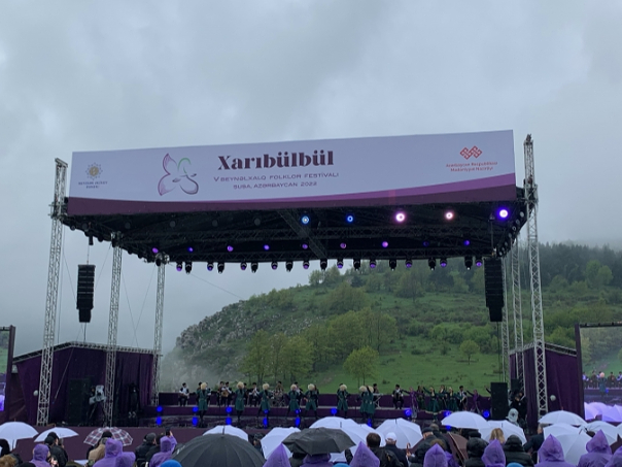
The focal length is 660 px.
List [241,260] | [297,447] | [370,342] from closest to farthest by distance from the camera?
[297,447] < [241,260] < [370,342]

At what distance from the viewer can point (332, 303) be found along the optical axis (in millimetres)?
77833

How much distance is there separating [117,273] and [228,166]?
613cm

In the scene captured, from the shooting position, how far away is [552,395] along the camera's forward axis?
16916 mm

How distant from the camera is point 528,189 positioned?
1490cm

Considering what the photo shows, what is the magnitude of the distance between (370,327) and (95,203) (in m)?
52.9

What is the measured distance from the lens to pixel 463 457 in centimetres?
790

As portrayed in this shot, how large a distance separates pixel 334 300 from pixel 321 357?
12.2m

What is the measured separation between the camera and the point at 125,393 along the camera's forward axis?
2183 centimetres

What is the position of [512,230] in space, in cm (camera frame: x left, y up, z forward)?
(-540, 8, 1770)

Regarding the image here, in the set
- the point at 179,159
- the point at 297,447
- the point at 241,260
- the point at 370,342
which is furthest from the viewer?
the point at 370,342

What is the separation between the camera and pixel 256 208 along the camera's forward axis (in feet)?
51.2

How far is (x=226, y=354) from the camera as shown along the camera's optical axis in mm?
77236

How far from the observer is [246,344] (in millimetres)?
76867

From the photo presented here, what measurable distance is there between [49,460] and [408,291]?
70.1m

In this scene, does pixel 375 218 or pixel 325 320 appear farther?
pixel 325 320

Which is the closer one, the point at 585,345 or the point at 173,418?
the point at 585,345

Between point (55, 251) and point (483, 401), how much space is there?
14.8 metres

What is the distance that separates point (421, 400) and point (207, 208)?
1053 cm

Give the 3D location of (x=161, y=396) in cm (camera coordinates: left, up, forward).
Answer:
(551, -598, 2386)

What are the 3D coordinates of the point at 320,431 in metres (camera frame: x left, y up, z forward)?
(-0.10, -2.06, 6.79)

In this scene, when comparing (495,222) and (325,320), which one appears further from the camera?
(325,320)

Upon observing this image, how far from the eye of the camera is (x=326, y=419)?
10.1 meters
